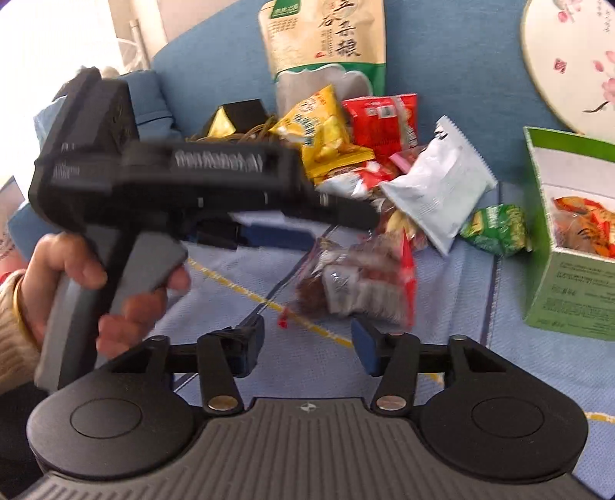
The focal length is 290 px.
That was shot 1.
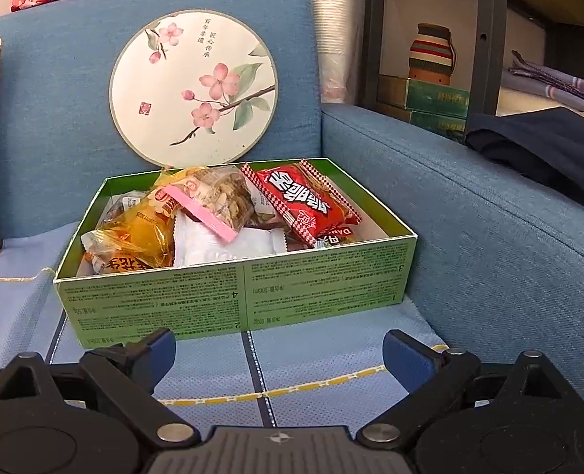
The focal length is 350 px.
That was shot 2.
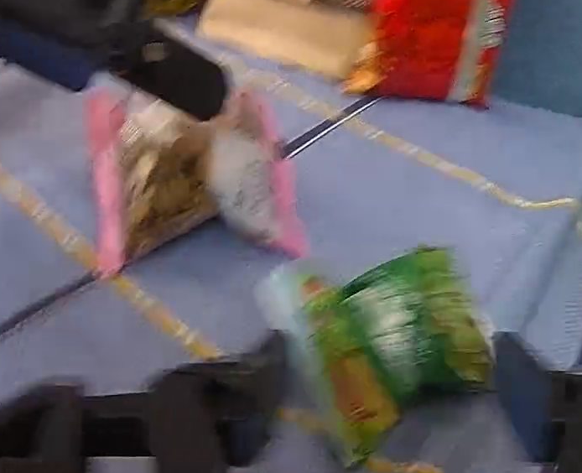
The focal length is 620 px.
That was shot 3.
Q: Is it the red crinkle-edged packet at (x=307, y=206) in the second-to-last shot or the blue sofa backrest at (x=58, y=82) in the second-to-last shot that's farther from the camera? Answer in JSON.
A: {"value": "blue sofa backrest"}
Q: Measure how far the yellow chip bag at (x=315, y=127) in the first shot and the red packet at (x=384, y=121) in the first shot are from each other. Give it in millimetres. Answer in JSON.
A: {"value_mm": 80}
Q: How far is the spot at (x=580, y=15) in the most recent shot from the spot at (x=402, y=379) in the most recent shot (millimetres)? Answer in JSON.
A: {"value_mm": 281}
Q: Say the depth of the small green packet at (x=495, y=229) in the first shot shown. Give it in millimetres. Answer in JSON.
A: {"value_mm": 186}
